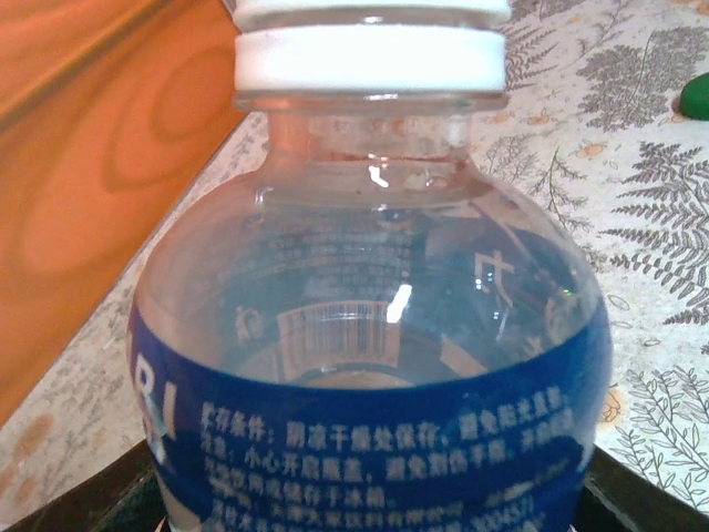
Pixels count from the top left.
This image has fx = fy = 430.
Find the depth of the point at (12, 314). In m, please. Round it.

0.45 m

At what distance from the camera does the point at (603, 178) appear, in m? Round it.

0.28 m

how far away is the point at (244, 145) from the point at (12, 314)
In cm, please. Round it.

33 cm

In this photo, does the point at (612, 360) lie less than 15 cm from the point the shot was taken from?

No

